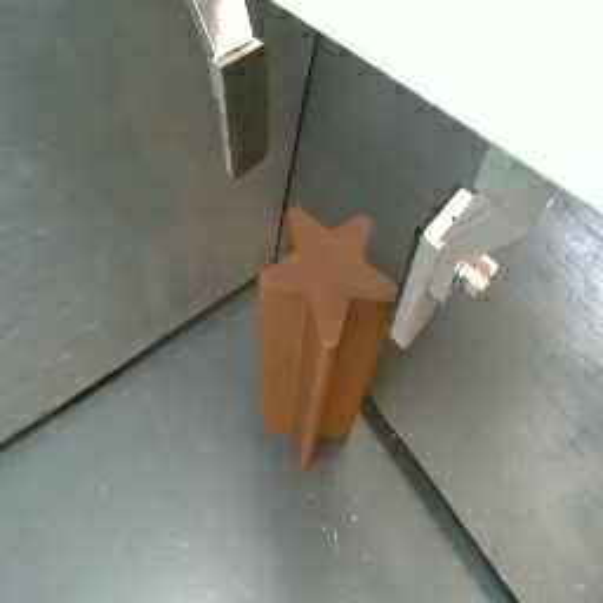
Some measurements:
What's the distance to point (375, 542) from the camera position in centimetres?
Roughly 19.4 cm.
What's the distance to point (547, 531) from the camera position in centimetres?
Roughly 17.2 cm.
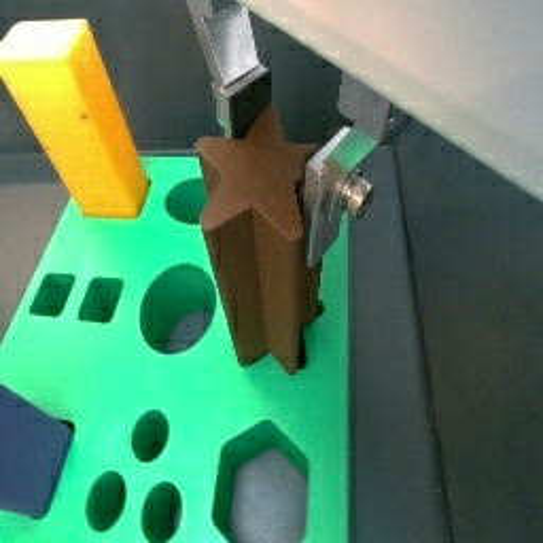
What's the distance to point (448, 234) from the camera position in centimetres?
Roughly 25.2 cm.
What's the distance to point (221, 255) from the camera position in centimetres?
Roughly 13.7 cm.
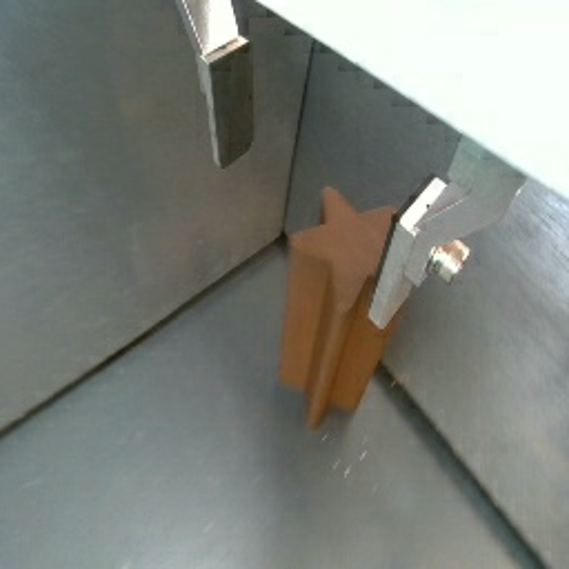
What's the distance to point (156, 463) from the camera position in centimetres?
Roughly 20.2 cm.
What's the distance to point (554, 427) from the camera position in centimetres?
Roughly 18.0 cm.
